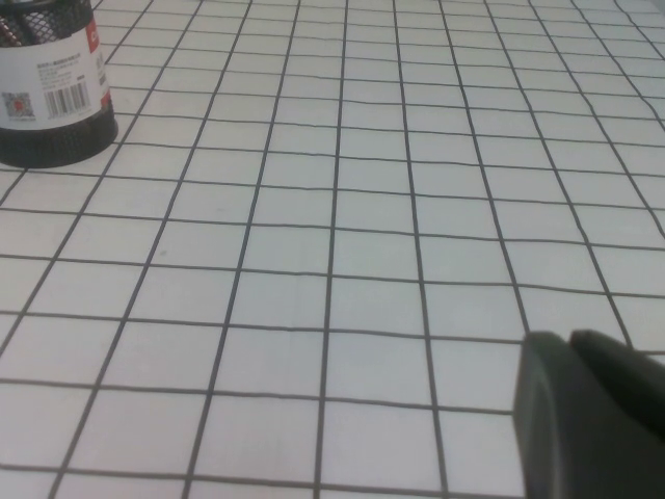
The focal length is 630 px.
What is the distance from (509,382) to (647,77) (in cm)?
38.9

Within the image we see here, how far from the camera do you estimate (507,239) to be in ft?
1.193

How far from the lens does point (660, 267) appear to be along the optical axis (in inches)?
13.81

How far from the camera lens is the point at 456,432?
0.858 ft

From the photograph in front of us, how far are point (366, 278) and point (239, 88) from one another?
0.773 feet

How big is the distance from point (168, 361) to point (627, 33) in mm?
567

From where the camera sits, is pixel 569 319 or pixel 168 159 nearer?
pixel 569 319

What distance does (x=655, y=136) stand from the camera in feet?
1.529

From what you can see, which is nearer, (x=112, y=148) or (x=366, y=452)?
(x=366, y=452)

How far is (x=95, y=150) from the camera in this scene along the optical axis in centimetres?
40.9

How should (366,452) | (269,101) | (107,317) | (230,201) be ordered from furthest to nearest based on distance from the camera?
(269,101) → (230,201) → (107,317) → (366,452)

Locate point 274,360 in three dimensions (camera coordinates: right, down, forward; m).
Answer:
(-0.022, 0.047, 0.286)

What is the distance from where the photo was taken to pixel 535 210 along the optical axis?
15.24 inches

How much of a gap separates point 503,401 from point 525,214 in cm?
14.6

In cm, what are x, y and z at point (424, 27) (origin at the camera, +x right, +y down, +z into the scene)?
(9.8, -22.3, 61.3)

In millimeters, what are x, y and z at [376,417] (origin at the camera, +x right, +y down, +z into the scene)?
(22, 68, 266)

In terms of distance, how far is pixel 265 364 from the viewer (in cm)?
28.5

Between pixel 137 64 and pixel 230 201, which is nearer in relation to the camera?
pixel 230 201

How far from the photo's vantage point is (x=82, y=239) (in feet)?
1.137

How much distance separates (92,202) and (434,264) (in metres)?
0.202

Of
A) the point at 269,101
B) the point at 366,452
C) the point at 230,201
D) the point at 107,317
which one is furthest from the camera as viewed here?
the point at 269,101

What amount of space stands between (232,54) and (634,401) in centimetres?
52.0

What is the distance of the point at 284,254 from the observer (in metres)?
0.344
